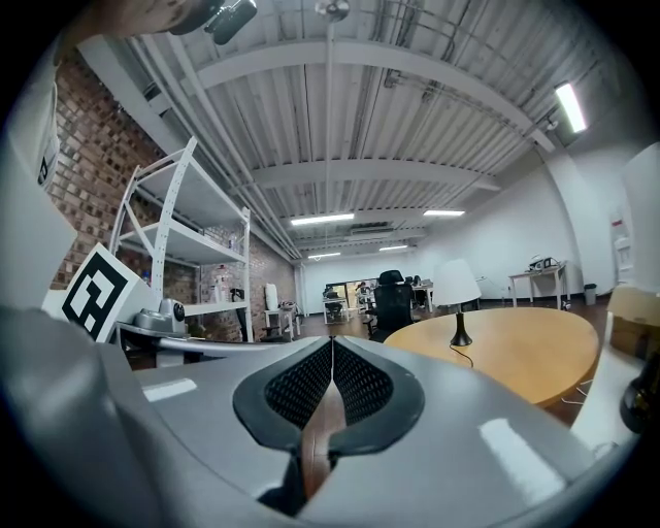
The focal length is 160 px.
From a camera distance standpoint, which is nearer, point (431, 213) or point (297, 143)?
point (297, 143)

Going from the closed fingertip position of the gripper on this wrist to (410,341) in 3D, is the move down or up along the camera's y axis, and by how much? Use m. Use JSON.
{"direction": "down", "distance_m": 0.374}

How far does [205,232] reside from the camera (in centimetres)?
155.1

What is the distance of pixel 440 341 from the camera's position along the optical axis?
23.42 inches

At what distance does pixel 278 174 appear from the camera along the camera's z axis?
2125 millimetres

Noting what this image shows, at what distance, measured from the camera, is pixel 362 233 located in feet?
15.509

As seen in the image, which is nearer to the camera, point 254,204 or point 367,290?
point 254,204

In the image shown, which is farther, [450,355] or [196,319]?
[196,319]

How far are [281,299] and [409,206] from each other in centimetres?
450.6

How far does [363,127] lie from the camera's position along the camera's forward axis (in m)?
1.629

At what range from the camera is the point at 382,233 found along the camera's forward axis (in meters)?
4.791

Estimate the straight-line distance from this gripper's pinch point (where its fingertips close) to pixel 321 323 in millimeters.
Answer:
5058

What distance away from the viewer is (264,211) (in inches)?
125.28

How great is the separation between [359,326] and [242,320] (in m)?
3.217

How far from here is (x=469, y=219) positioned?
11.548 feet

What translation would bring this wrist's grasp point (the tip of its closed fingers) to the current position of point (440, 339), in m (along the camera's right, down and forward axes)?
(0.542, 0.346, 0.512)

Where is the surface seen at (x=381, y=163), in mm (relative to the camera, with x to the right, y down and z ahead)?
(794, -1552, 2220)

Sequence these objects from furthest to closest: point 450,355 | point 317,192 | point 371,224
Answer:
1. point 371,224
2. point 317,192
3. point 450,355

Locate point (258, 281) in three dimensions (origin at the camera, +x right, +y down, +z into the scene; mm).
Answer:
(-1561, 468, 3073)

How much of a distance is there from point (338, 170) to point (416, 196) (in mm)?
2348

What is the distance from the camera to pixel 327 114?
117.3cm

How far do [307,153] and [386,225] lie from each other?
3643mm

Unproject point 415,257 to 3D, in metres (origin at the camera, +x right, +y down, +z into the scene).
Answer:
(3.076, -0.060, 5.336)

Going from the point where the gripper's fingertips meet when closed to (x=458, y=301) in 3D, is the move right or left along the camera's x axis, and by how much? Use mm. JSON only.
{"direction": "right", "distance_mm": 491}

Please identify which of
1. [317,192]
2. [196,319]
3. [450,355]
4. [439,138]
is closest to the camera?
[450,355]

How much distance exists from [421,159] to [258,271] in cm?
386.9

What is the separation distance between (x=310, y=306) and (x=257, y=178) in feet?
14.687
